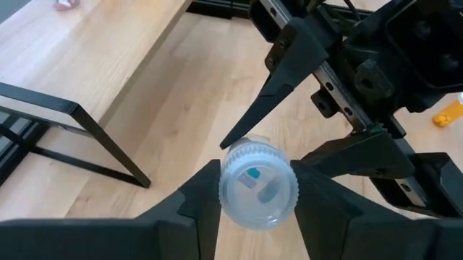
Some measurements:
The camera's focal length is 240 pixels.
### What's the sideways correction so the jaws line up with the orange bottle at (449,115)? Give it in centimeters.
31.5cm right

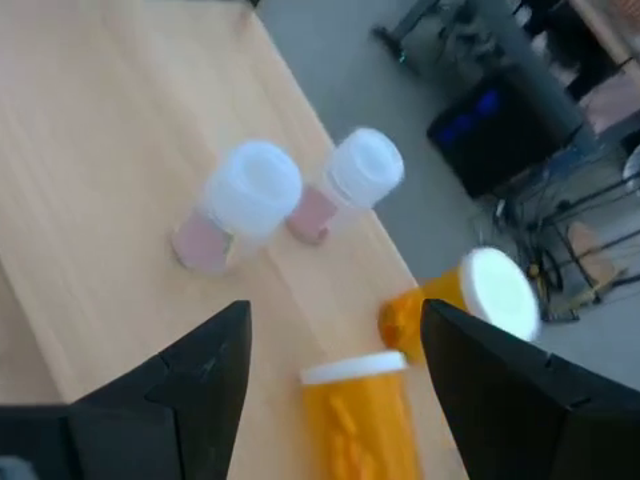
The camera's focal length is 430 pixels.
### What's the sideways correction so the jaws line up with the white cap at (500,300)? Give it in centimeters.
7.9cm right

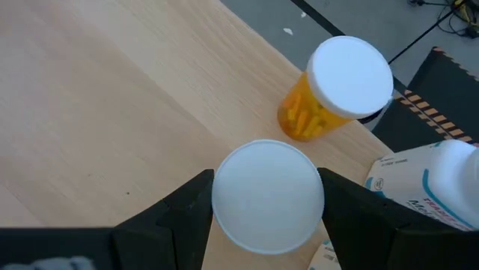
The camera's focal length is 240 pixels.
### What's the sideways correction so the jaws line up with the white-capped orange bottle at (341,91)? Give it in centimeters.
3.9cm right

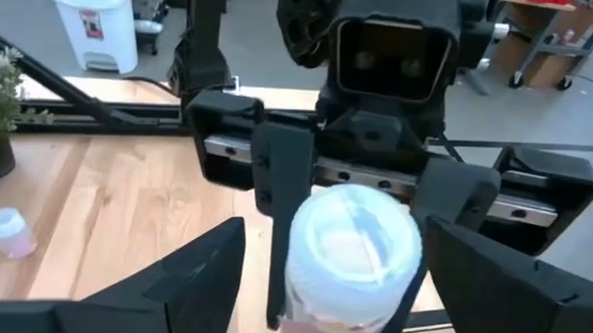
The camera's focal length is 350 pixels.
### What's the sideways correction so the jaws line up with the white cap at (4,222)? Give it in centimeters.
34.4cm left

